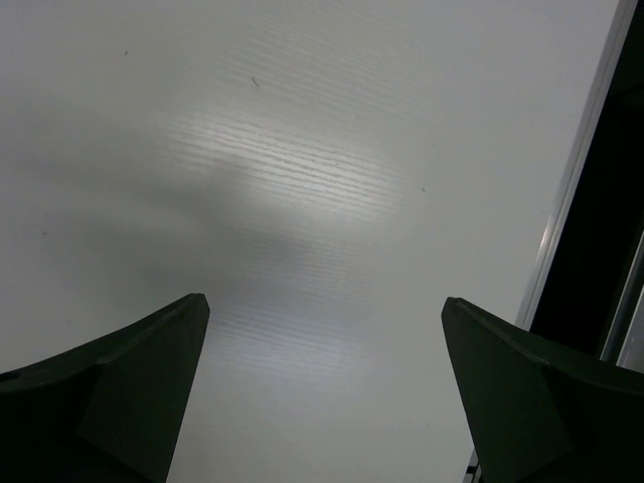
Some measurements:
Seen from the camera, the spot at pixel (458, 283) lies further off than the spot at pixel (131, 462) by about two hundred seventeen millimetres.
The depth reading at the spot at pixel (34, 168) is two hundred twenty-five millimetres.
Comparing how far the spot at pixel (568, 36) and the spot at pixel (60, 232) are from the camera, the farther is the spot at pixel (568, 36).
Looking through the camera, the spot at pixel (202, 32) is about two hundred thirty-three millimetres away.
